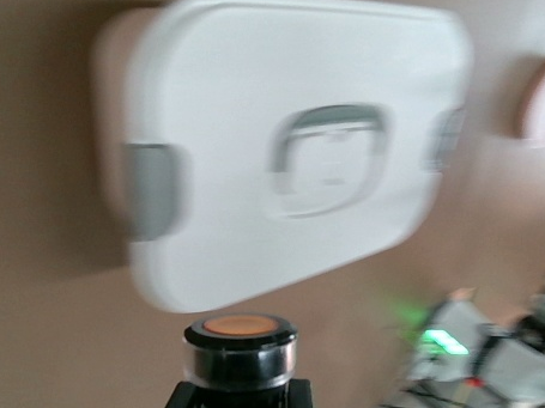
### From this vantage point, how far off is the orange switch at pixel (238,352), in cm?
13.1 centimetres.

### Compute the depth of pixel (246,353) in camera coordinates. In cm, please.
13.1 centimetres.

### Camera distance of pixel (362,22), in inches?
13.7 inches.

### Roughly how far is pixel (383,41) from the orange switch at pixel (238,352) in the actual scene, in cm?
30.7 centimetres.

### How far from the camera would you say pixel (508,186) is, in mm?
1010 millimetres.

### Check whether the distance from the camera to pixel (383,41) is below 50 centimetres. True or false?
True.

